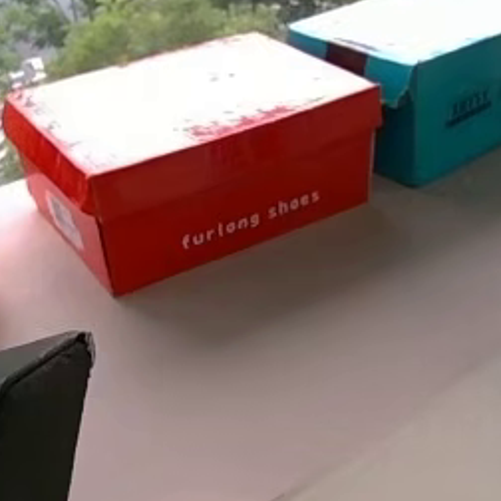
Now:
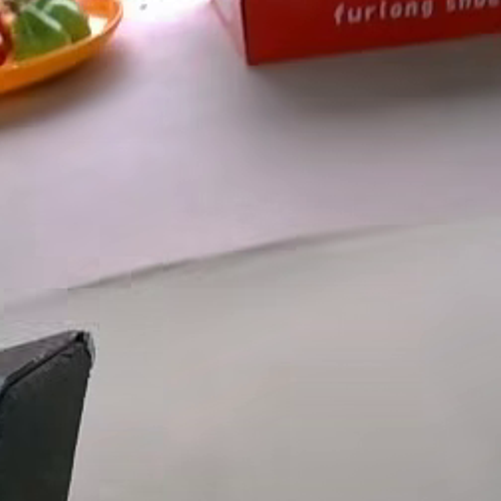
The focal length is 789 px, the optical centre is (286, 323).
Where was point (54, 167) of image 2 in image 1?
out of view
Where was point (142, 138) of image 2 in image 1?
hidden
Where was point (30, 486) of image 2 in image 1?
on the gripper
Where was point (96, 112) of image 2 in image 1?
out of view
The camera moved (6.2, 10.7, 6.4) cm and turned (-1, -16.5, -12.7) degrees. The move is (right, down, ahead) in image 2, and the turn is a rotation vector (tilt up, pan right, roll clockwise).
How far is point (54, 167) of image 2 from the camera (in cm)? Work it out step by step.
In image 1: out of view, so can't triangulate
Depth ≈ 35.7 cm
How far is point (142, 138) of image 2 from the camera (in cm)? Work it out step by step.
In image 1: hidden, so can't triangulate
Depth ≈ 38.1 cm
